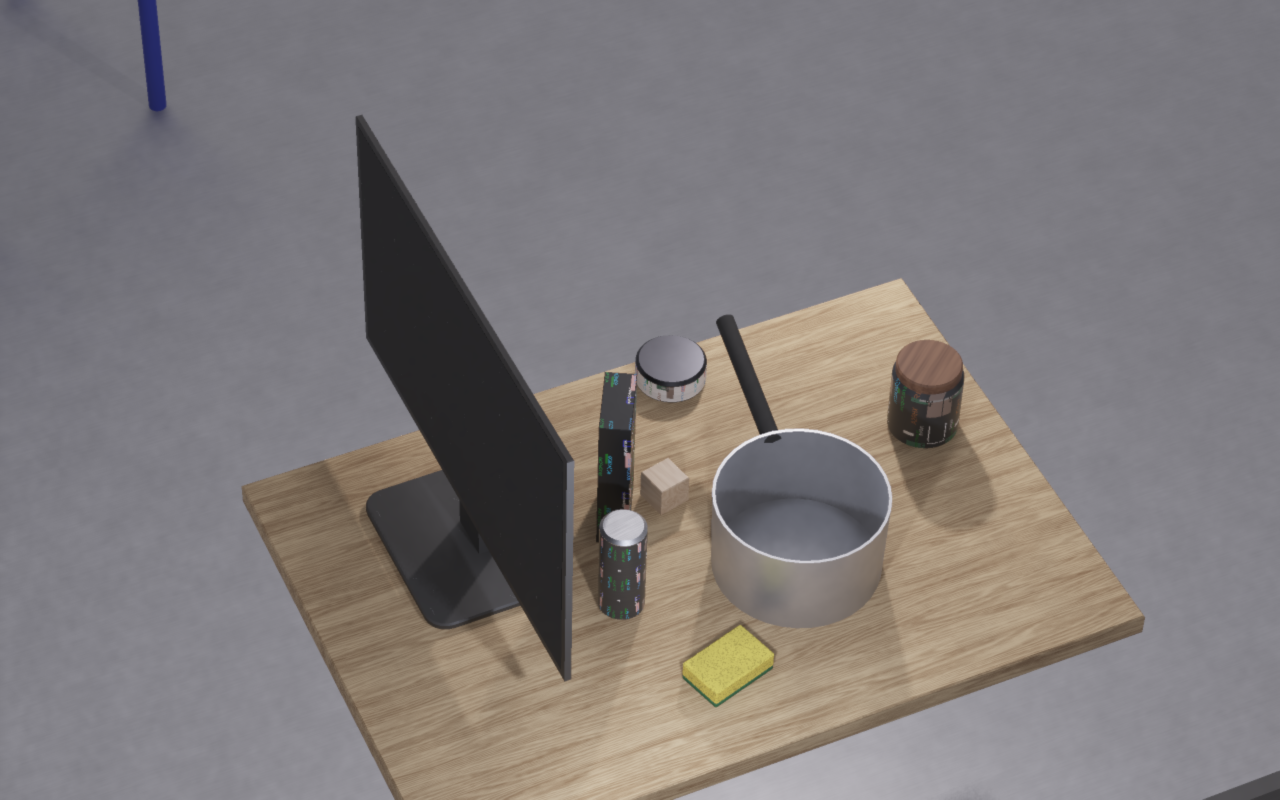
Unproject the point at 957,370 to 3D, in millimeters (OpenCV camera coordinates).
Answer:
(366, -34, 4047)

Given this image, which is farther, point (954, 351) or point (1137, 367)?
point (1137, 367)

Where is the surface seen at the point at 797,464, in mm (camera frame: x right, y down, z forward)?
(180, 74, 4003)

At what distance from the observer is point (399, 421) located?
16.542ft

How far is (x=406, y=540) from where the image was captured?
397.7 centimetres

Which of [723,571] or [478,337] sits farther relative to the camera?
[723,571]

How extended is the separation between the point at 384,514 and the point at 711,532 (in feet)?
1.23

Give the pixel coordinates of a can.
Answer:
(622, 564)

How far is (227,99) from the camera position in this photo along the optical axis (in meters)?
5.51

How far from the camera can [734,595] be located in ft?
12.87

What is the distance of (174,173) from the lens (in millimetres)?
5389

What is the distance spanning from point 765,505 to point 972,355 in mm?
1192

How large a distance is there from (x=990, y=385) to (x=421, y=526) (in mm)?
1369

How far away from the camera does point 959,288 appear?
525.5 centimetres

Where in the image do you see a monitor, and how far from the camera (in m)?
(473,428), 3.789 m

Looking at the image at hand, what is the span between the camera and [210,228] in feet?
17.41

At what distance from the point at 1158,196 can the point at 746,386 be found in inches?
62.59

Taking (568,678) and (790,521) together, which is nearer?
(568,678)

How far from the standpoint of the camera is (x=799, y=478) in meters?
4.02
